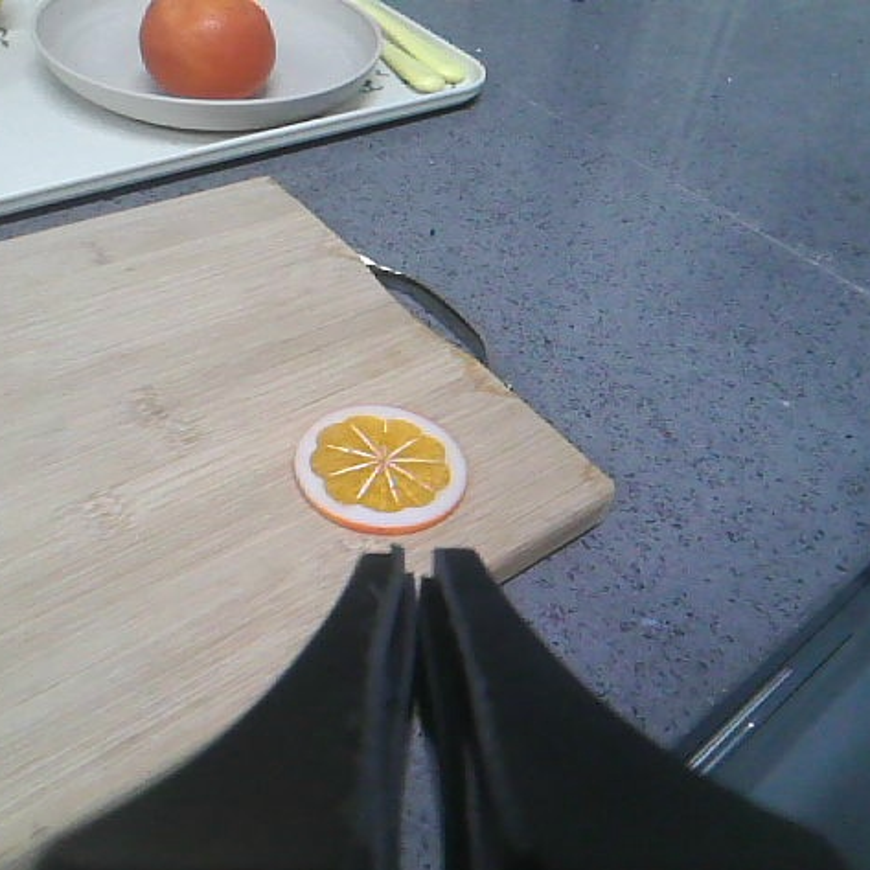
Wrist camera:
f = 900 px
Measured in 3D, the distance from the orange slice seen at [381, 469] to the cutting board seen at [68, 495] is 10.0 cm.
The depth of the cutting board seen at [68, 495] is 28.7 cm.
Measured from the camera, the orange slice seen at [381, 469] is 30.1 cm away.
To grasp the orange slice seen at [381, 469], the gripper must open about 5.7 cm.
